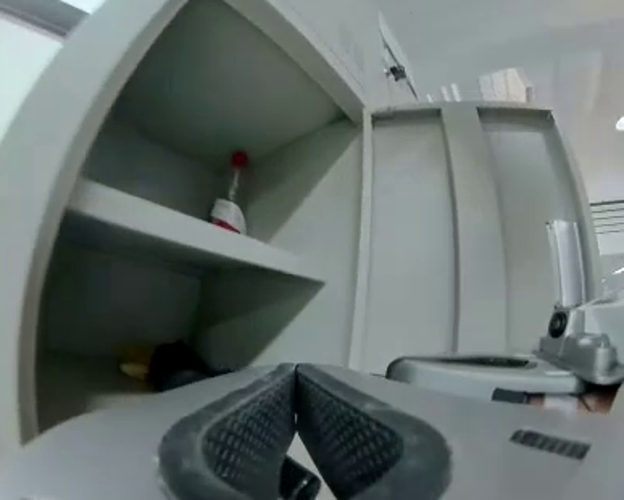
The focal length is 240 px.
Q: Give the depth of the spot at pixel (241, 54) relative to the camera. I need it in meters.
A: 0.238 meters
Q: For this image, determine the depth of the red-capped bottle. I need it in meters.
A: 0.437 meters
